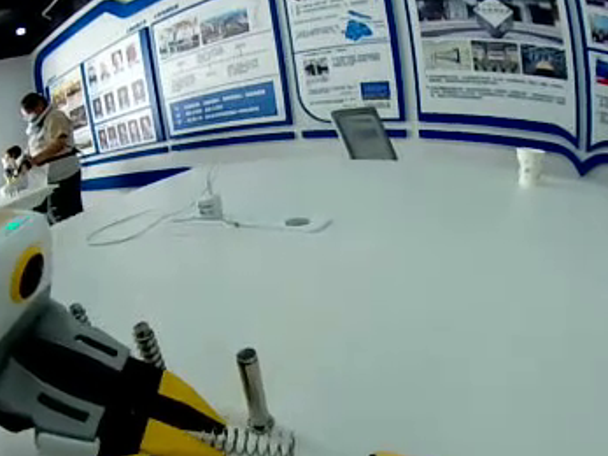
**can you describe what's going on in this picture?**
a robot gripper with yellow and black parts reaches in from the lower left over a big white table. there's a cable, a dark flat panel and a cup further back, and the curved wall behind is covered in blue-edged display boards with text and photos. someone in a tan top and dark bottoms is standing off to the left.

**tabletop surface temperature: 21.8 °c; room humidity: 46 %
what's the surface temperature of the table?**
21.8 °c

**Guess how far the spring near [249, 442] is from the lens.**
6.9 inches

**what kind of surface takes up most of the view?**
a smooth white tabletop

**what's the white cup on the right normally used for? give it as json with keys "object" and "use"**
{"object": "white cup", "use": "holding drinks"}

